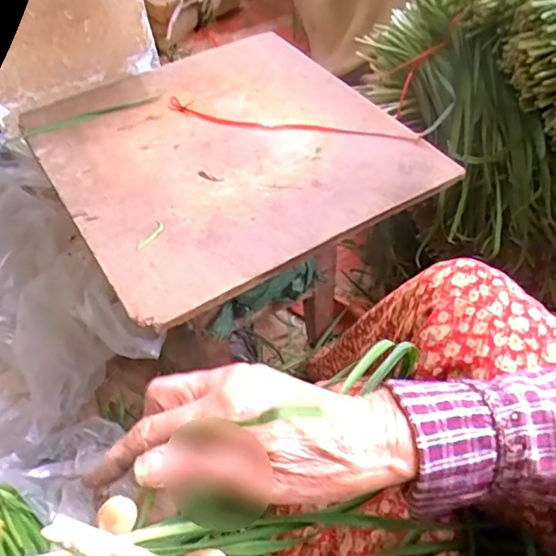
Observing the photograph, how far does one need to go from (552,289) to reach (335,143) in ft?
1.078

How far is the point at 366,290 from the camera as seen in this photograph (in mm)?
1038

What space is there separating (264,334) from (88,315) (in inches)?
12.52

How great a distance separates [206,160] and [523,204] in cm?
39.9

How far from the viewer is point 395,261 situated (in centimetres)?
100.9

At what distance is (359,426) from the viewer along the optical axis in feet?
0.862

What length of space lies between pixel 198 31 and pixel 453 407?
6.180ft

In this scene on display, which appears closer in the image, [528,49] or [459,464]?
[459,464]

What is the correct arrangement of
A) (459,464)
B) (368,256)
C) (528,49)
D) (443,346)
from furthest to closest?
(368,256), (528,49), (443,346), (459,464)

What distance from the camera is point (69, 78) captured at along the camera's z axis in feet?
2.752

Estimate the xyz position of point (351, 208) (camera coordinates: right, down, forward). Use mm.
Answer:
(85, -80, 624)

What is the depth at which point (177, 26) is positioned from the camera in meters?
1.768

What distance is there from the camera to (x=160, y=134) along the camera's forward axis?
723 mm

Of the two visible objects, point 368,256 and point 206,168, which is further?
point 368,256

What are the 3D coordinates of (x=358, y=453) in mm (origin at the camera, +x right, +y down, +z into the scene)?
(37, 81, 250)

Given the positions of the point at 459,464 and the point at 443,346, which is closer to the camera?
the point at 459,464

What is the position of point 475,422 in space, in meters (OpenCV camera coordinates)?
(0.094, 0.069, 0.258)

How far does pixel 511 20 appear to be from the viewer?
0.694m

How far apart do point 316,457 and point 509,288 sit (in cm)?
23.6

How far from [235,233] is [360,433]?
0.370 m

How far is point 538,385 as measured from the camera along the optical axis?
289 millimetres

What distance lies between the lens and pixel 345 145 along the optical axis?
27.80 inches

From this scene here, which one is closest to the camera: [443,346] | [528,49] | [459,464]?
[459,464]
